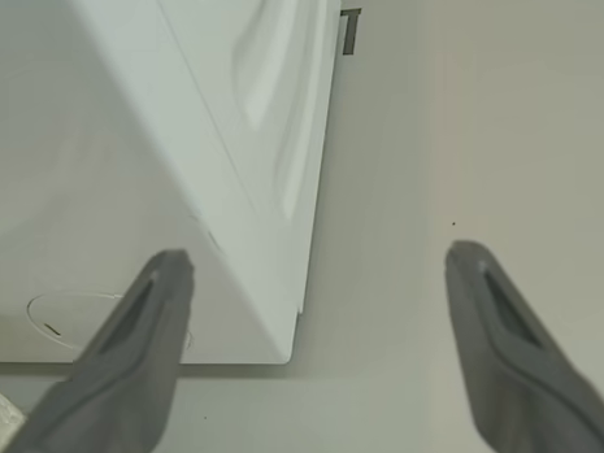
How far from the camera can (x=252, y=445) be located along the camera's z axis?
0.454 meters

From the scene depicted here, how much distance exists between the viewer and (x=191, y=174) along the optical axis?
30.2 centimetres

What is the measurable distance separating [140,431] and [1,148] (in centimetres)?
24.1

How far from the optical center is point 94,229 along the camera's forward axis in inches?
13.28

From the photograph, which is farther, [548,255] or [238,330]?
[548,255]

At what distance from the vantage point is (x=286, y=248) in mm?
446

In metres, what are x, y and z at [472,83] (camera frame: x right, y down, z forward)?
(0.165, -0.138, 0.613)

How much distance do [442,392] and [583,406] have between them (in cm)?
38.6

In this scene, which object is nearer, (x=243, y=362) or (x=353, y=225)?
(x=243, y=362)

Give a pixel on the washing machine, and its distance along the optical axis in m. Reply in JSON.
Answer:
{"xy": [11, 40], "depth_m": 0.235}

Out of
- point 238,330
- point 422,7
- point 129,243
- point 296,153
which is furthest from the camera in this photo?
point 422,7

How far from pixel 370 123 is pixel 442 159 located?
0.269ft

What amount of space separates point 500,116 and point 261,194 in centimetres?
28.7

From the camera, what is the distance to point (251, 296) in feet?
1.257

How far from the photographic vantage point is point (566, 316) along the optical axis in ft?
1.498

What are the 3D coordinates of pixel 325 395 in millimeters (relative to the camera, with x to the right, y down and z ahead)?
(16, 119, 463)

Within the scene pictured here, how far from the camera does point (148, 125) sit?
26.8 cm

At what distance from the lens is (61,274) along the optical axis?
38.5 centimetres
